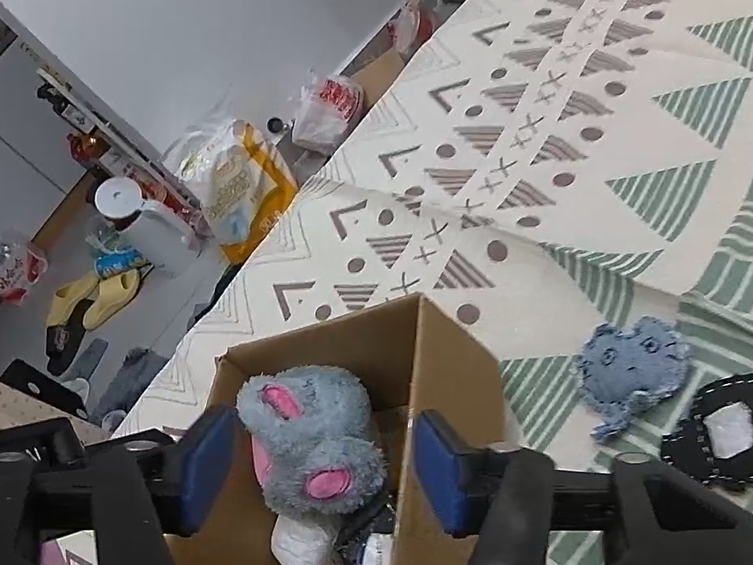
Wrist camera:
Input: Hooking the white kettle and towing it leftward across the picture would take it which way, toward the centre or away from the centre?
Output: away from the centre
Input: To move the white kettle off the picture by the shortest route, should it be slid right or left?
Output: left
